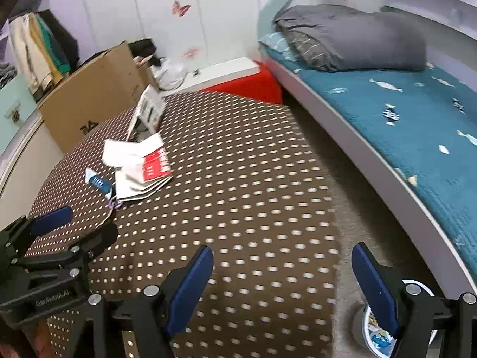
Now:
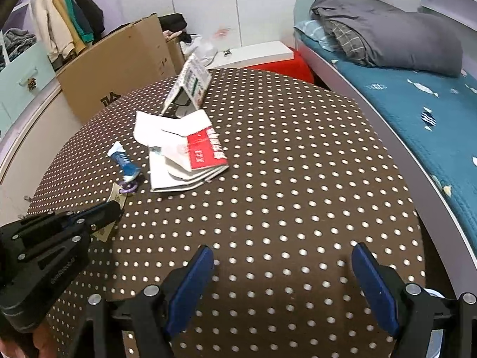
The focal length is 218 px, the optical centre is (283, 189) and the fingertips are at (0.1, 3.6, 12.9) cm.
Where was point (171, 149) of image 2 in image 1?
[130, 168]
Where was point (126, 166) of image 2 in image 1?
[102, 185]
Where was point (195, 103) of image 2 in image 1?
[151, 128]
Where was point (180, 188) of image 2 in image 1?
[137, 197]
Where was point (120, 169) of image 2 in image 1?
[97, 188]
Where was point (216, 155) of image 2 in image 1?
[163, 169]
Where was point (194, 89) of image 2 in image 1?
[149, 116]
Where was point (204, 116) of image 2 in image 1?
[159, 138]
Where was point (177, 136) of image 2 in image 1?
[136, 157]
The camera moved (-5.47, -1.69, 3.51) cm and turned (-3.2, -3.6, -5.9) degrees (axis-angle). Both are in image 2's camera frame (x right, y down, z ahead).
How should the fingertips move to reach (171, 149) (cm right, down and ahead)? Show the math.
Match in image 1: (130, 168)
Lens distortion: too large to triangulate
Estimated depth: about 17.3 cm
Right of the camera: about -9.9 cm
Down from the camera: about -3.5 cm
Offset = (right, down, depth) - fingertips = (-9.9, -3.5, 17.3) - (0.1, 3.6, 12.9) = (-10.0, -7.1, 4.4) cm
Would the fingertips close on that exact spot? no
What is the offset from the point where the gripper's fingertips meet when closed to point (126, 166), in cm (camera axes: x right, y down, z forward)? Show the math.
Match in image 1: (102, 185)
Lens distortion: too large to triangulate
Estimated depth: about 17.8 cm
Right of the camera: about -15.9 cm
Down from the camera: about -2.3 cm
Offset = (right, down, depth) - fingertips = (-15.9, -2.3, 17.8) - (0.1, 3.6, 12.9) = (-16.0, -5.9, 4.9) cm
Would the fingertips close on that exact spot? no
